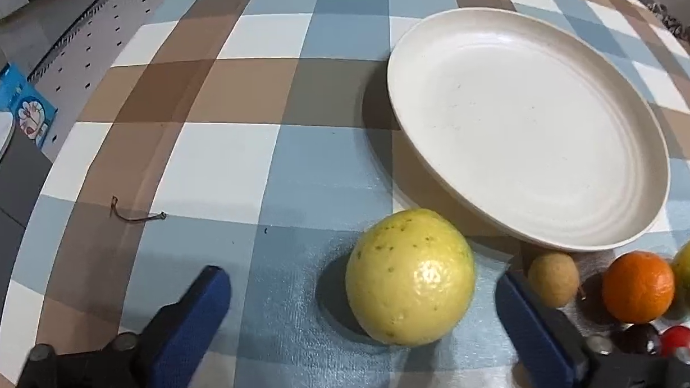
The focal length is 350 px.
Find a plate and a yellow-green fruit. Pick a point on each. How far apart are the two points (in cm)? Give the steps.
Plate: at (525, 121), depth ~ 20.2 cm
Yellow-green fruit: at (409, 271), depth ~ 10.6 cm
Difference in the image plane ~ 11.0 cm
Depth difference = 20.2 - 10.6 = 9.6 cm
Total distance = sqrt(difference in the image plane**2 + depth difference**2) = sqrt(11.0**2 + 9.6**2) = 14.6 cm
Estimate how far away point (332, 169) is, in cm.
18.3
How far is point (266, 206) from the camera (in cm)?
17.0
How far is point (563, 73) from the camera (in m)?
0.229
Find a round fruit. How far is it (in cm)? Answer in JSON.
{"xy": [637, 286], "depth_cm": 11.1}
